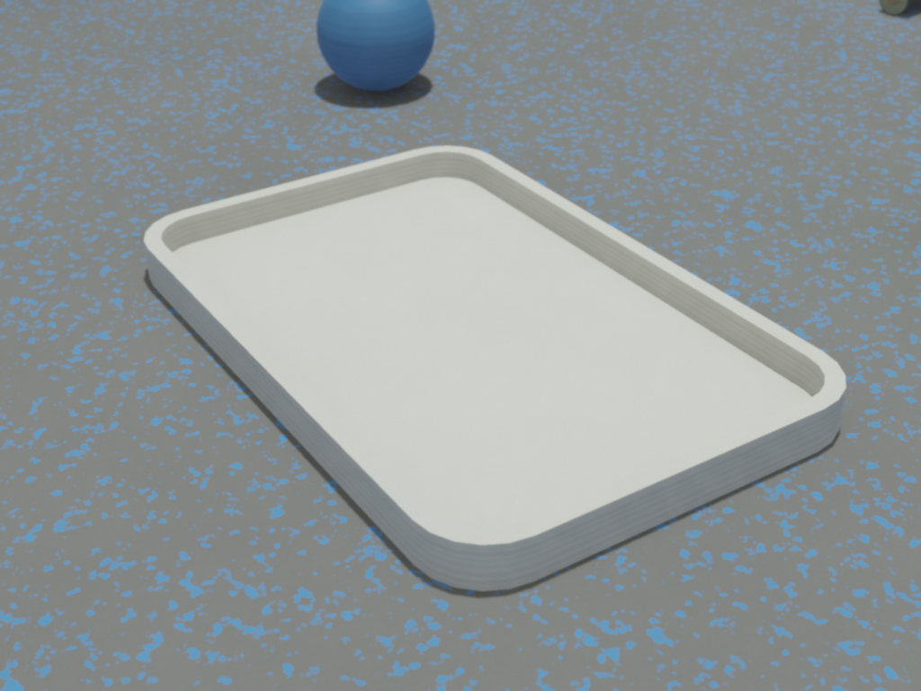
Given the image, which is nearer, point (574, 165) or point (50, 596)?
point (50, 596)

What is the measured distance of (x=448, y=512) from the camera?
0.893ft

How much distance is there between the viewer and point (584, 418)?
11.82 inches

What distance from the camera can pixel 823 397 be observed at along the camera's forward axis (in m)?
0.291

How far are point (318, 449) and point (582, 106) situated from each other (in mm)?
224

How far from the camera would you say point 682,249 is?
377mm

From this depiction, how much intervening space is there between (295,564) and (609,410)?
3.25 inches

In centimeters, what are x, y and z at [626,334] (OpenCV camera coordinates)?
(4.1, -0.3, 33.2)

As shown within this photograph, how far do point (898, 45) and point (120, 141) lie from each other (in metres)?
0.302

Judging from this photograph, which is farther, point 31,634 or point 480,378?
point 480,378

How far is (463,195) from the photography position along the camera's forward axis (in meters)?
0.402

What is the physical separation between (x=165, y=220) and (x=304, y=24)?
210 millimetres

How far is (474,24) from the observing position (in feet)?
1.810

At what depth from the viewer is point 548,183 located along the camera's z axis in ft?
1.366

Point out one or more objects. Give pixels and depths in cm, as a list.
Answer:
- tray (490,359): 32.2 cm

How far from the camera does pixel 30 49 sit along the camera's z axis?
1.742 ft

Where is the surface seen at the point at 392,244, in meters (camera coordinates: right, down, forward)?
(-0.019, -0.029, 0.375)

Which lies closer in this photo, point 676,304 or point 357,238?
point 676,304
